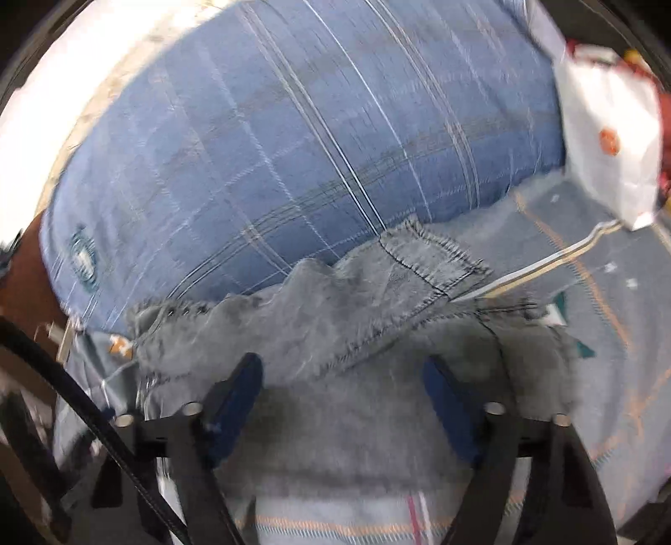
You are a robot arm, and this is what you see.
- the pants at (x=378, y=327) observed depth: 253 millimetres
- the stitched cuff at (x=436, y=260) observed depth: 289 millimetres
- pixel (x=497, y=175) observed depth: 300 millimetres
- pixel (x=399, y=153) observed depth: 288 millimetres
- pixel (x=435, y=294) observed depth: 261 millimetres
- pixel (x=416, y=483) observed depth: 166 millimetres
